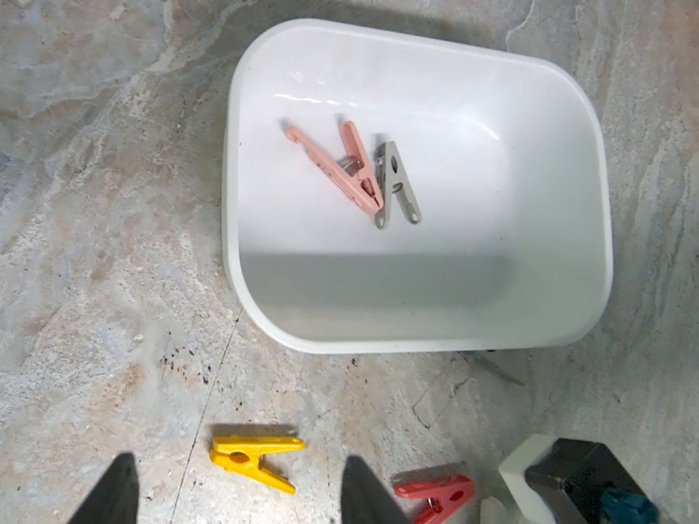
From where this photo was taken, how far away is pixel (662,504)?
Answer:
432 mm
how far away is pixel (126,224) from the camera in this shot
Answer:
238 mm
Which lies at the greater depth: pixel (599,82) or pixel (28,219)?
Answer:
Pixel (599,82)
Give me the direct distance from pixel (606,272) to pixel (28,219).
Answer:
352 mm
